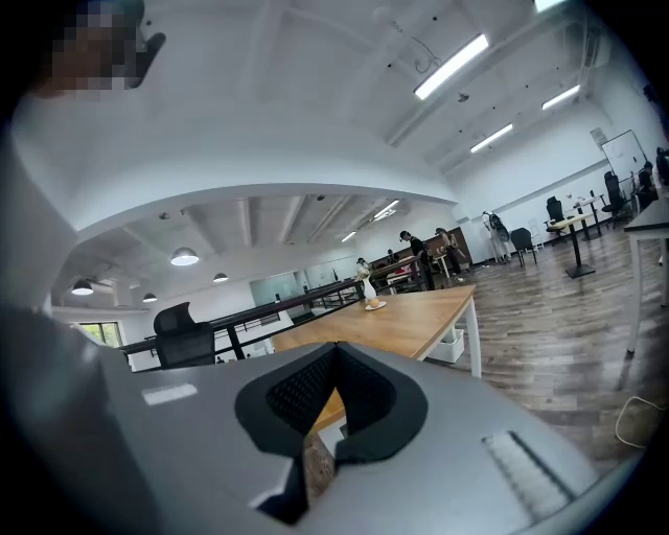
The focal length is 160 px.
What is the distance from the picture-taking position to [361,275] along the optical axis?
1429mm

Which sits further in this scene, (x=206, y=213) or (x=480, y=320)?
(x=206, y=213)

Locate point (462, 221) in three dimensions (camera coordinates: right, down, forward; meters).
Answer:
(3.936, -1.397, 4.067)

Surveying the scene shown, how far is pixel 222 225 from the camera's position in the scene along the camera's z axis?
421.1 cm

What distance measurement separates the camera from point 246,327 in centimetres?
597.3

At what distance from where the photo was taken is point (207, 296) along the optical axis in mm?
5056

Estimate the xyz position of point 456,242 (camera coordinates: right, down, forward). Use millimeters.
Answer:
(3740, -710, 4217)

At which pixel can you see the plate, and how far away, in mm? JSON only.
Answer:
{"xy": [374, 306], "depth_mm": 1063}

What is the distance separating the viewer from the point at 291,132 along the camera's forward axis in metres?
1.72

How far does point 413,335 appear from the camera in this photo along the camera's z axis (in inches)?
19.64

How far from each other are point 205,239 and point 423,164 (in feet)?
23.07

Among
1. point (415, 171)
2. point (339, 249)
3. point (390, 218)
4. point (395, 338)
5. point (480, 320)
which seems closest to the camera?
point (395, 338)

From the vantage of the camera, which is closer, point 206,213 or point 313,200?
point 206,213

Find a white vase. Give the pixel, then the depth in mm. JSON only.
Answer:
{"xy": [367, 287], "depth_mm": 1443}

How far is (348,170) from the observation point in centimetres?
202.5

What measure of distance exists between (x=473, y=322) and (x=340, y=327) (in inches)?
31.19

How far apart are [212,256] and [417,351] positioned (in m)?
7.20

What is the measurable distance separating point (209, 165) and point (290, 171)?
2.840ft

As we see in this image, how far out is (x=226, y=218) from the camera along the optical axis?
4050mm
